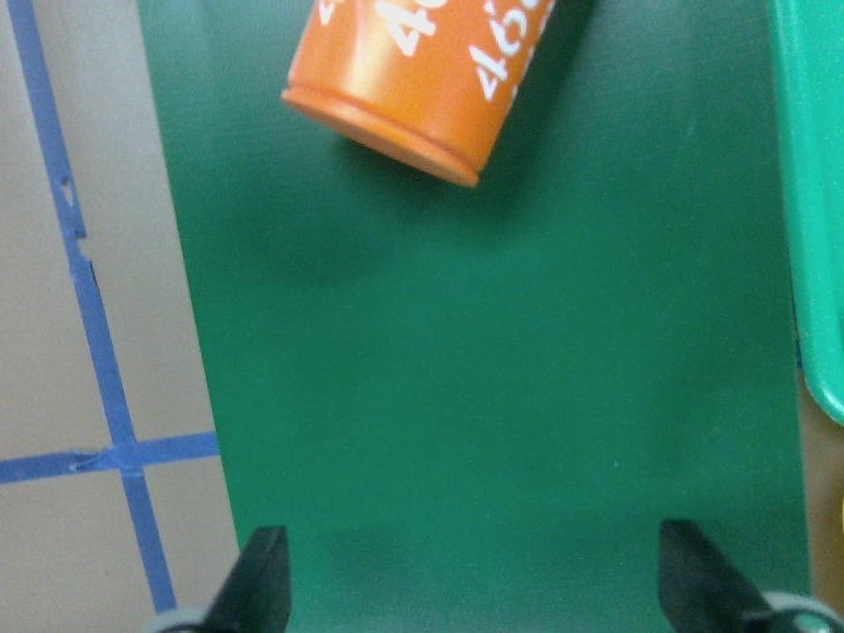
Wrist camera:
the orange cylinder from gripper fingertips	0.11 m
